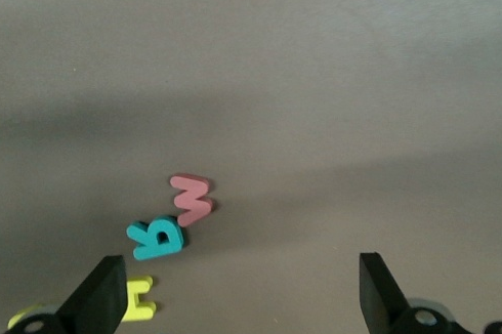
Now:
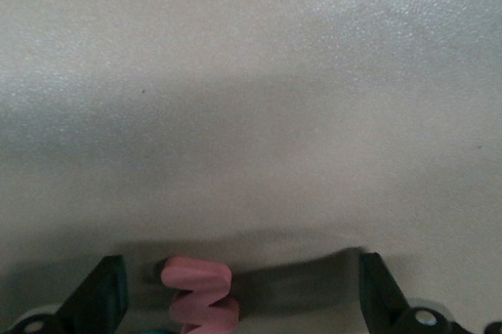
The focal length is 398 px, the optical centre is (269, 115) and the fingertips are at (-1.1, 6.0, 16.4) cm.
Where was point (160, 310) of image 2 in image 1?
[167, 203]
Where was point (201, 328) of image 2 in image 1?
[191, 211]
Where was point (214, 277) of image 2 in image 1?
[199, 184]
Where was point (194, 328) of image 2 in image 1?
[187, 211]
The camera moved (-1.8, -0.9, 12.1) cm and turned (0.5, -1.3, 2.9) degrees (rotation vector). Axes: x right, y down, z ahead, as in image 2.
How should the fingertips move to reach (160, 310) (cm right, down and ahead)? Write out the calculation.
In image 1: (167, 203)
Lens distortion: small
With the camera's turn undone = (167, 203) rotated by (-0.5, 1.3, -2.9) degrees = (181, 211)
Shift in y = 211 - 310 = -99 px
Pixels from centre = 211 - 115 = 96 px
Depth = (focal length · move down - pixels from centre · move ahead) / shift = (398 · (-0.9) - 96 · 12.1) / (-99) = (-358.2 - 1161.6) / (-99) = -1519.8 / (-99) = 15.4 cm
Right of the camera ≈ -4.3 cm
Down from the camera ≈ 7.7 cm
From the fingertips = (right, down, depth) - fingertips = (-4.3, 7.7, 15.4) - (-1.1, 6.0, 16.4) = (-3.2, 1.7, -1.0) cm
Between the fingers? maybe
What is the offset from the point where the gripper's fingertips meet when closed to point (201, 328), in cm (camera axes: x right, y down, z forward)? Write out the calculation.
In image 1: (191, 211)
Lens distortion: small
With the camera's turn undone = (191, 211) rotated by (-0.5, 1.3, -2.9) degrees = (205, 218)
Shift in y = 218 - 328 = -110 px
Pixels from centre = 218 - 115 = 103 px
Depth = (focal length · move down - pixels from centre · move ahead) / shift = (398 · (-0.9) - 103 · 12.1) / (-110) = (-358.2 - 1246.3) / (-110) = -1604.5 / (-110) = 14.6 cm
Right of the camera = (x - centre x) · depth / focal length = (201 - 269) · 14.6 / 398 = -2.5 cm
Down from the camera = (y - centre y) · depth / focal length = (328 - 115) · 14.6 / 398 = 7.8 cm
From the fingertips = (right, down, depth) - fingertips = (-2.5, 7.8, 14.6) - (-1.1, 6.0, 16.4) = (-1.4, 1.8, -1.8) cm
Between the fingers? maybe
